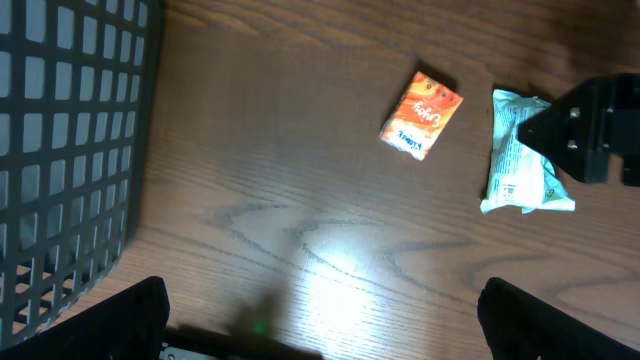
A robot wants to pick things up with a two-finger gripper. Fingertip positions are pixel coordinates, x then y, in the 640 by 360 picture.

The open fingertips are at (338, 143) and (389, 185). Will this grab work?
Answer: No

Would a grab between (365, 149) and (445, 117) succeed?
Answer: No

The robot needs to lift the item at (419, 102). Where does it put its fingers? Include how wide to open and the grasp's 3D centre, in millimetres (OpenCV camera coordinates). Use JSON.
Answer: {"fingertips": [[386, 100], [443, 134]], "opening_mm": 71, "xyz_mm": [98, -67, 344]}

